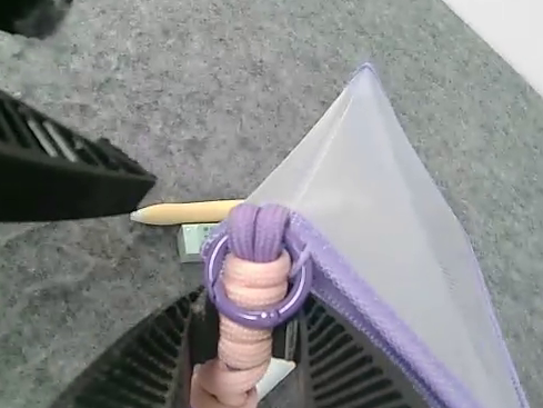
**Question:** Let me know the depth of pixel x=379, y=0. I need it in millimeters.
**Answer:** I'd say 414 millimeters.

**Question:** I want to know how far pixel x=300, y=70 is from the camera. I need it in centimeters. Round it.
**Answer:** 35 centimeters or so.

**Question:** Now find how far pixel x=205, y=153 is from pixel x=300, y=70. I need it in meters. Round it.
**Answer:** 0.10 meters or so.

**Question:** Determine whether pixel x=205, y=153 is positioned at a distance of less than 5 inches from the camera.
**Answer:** No

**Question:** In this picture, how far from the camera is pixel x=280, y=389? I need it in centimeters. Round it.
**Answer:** That's 24 centimeters.

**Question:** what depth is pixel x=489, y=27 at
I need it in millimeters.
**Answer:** The camera is 434 millimeters from pixel x=489, y=27.

